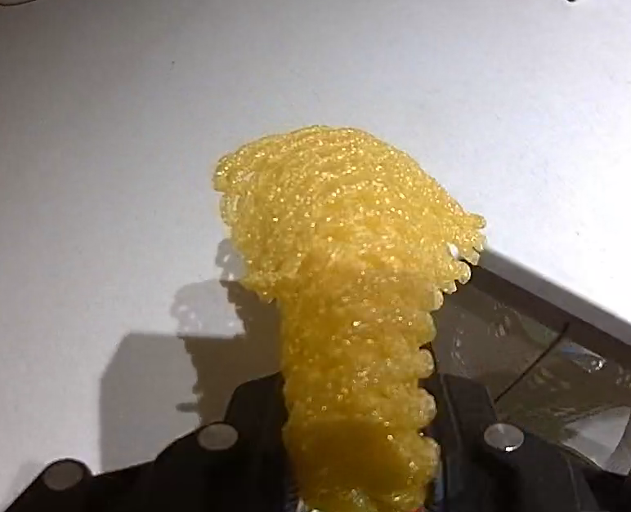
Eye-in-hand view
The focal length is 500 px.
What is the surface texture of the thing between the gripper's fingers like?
It has a bumpy, ridged texture with a shiny, mesh-like look.
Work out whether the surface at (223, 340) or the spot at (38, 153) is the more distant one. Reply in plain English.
The spot at (38, 153) is further away.
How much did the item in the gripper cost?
The photo doesn't show a price, so I can't tell what it cost.
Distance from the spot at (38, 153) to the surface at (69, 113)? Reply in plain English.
About 3.5 cm, straight-line.
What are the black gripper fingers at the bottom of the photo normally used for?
They are normally used for grasping and holding objects.
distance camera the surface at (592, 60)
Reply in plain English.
29.1 cm or so.
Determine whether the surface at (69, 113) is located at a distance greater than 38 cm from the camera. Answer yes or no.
No
